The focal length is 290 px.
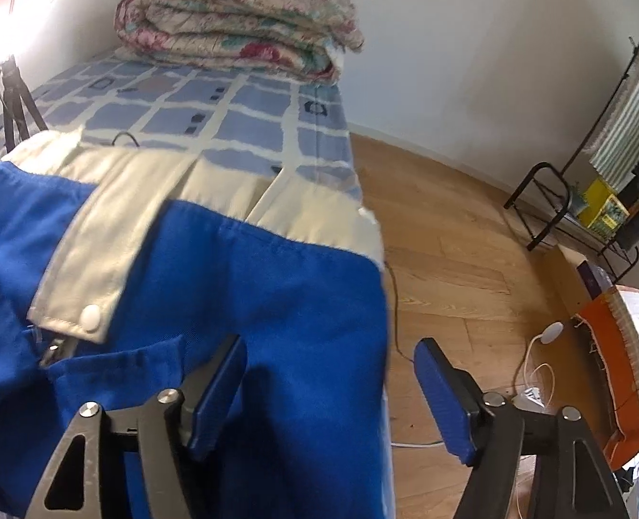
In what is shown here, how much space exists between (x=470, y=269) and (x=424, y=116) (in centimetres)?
79.1

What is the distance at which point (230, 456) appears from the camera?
0.09m

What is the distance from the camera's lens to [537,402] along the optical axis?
1.885ft

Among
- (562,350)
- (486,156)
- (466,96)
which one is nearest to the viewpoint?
(562,350)

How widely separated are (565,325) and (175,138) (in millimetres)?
1460

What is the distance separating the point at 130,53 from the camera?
23.43 inches

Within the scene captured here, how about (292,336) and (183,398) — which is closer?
(183,398)

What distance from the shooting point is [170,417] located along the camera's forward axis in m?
0.07

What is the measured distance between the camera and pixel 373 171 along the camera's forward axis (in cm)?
112.7

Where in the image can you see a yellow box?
(604, 209)

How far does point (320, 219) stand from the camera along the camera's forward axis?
178 millimetres

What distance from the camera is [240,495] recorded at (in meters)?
0.08

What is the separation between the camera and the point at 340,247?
0.17 metres

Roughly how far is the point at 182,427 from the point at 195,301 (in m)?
0.07

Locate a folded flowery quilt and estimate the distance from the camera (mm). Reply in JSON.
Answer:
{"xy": [239, 25], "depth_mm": 579}

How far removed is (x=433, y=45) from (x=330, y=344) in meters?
1.35

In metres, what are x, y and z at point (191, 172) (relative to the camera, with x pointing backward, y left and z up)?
(-0.175, 0.085, 0.057)

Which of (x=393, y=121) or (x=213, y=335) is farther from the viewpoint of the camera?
(x=393, y=121)

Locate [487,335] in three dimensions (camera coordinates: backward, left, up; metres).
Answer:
(-0.762, -0.503, -0.229)
